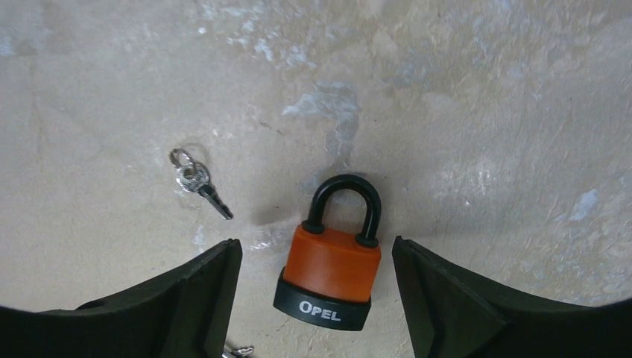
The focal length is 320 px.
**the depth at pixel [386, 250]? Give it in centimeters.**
16.4 cm.

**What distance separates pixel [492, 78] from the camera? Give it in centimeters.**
13.3 cm.

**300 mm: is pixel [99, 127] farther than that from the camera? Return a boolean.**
False

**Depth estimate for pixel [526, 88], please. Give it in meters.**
0.133 m.

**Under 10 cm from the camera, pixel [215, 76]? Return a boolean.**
False

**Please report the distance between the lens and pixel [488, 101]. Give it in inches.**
5.3 in.

